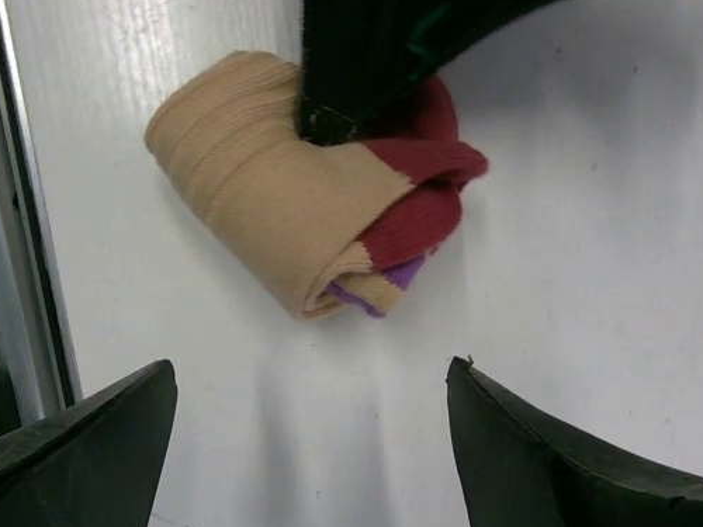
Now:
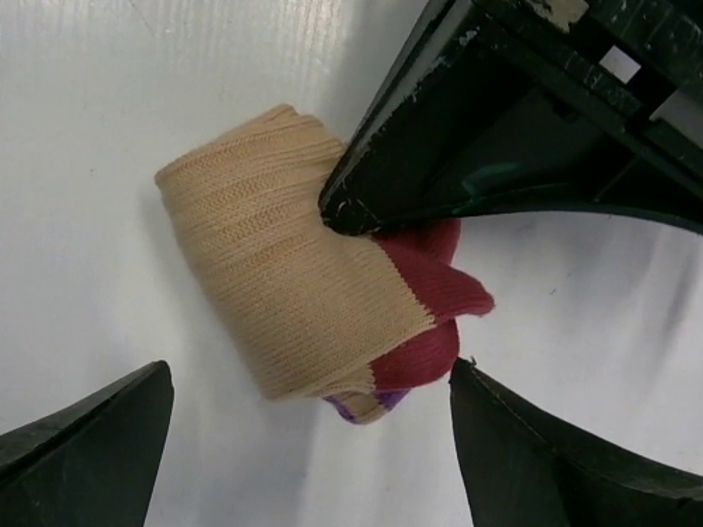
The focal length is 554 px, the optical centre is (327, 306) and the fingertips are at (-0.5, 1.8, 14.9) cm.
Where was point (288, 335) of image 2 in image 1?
[277, 235]
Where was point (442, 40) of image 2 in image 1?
out of view
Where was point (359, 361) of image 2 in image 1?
[344, 238]
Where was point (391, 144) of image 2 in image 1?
[321, 36]
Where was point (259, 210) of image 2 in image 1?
[224, 134]
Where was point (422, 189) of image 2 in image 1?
[368, 71]
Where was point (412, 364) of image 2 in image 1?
[408, 233]
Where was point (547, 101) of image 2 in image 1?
out of view
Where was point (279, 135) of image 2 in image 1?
[230, 71]
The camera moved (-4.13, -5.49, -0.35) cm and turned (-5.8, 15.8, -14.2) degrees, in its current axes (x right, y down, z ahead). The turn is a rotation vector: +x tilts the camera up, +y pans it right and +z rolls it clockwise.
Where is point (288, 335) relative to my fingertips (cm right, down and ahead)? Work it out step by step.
In image 1: (277, 235)
Lens distortion: small
With the camera's turn undone = (277, 235) rotated by (5.8, -15.8, 14.2) degrees = (142, 140)
Disparity in y = 140 − 335 = -195 px
Pixels from centre = 140 − 306 = -166 px
Depth = (focal length × move down − pixels from centre × move ahead) / disparity = (554 × (-5.49) − (-166) × (-0.35)) / (-195) = (-3041.46 − 58.1) / (-195) = -3099.56 / (-195) = 15.9 cm
Right of the camera = (x − centre x) × depth / focal length = (288 − 327) × 15.9 / 554 = -1.1 cm
Down from the camera = (y − centre y) × depth / focal length = (335 − 306) × 15.9 / 554 = 0.8 cm
Offset = (right, down, depth) − fingertips = (-1.1, 0.8, 15.9) − (-0.5, 1.8, 14.9) = (-0.6, -1.0, 1.0) cm
Would the fingertips close on that exact spot? maybe
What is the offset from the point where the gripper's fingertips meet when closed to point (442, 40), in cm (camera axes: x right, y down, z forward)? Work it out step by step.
In image 1: out of view, so can't triangulate
Depth by eye ≈ 13.5 cm
Right of the camera = (x − centre x) × depth / focal length = (442 − 327) × 13.5 / 554 = 2.8 cm
Down from the camera = (y − centre y) × depth / focal length = (40 − 306) × 13.5 / 554 = -6.5 cm
Offset = (right, down, depth) − fingertips = (2.8, -6.5, 13.5) − (-0.5, 1.8, 14.9) = (3.3, -8.3, -1.4) cm
Would the fingertips close on that exact spot? no
